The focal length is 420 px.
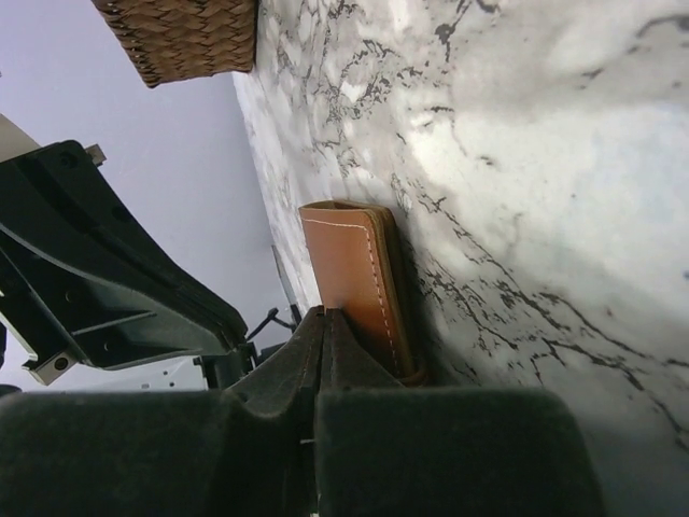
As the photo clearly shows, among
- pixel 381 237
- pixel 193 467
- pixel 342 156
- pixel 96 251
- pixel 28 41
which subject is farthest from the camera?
pixel 28 41

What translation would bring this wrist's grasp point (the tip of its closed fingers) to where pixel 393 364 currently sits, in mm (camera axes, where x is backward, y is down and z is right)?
(43, 7, 17)

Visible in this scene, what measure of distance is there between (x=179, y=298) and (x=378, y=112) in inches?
5.01

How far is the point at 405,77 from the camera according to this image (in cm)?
7.4

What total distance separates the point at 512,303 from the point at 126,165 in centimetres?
74.9

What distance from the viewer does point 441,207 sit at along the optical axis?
0.074 metres

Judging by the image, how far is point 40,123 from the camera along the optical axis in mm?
624

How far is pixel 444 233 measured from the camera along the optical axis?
0.250ft

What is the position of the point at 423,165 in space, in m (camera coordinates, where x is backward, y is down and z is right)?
(-0.076, -0.017, 0.014)

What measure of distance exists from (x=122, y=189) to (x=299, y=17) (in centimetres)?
67.3

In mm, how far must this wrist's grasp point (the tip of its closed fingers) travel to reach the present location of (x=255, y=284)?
722

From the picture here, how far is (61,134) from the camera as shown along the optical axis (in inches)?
25.13

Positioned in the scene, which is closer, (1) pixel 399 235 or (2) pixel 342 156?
(1) pixel 399 235

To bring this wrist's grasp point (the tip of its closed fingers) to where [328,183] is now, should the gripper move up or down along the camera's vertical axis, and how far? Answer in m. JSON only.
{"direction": "up", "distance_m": 0.049}

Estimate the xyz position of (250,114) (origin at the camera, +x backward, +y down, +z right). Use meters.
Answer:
(-0.383, -0.134, -0.089)

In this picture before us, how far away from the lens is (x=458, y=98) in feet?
0.199

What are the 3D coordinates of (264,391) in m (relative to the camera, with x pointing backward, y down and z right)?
(-0.078, 0.024, -0.015)

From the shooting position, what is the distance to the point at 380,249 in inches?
3.88

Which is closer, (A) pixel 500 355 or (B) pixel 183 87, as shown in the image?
(A) pixel 500 355

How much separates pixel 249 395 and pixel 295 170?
0.549 ft

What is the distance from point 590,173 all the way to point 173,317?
16.9 cm

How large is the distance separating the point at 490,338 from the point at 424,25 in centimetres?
5.1

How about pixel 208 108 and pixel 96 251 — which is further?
pixel 208 108

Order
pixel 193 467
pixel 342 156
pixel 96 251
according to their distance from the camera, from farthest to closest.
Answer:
pixel 96 251
pixel 342 156
pixel 193 467

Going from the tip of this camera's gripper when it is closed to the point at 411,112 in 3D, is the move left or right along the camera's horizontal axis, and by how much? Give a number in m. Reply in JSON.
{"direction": "right", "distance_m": 0.017}

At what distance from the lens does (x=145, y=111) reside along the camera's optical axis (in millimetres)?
660

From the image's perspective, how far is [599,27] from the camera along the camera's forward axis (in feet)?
0.120
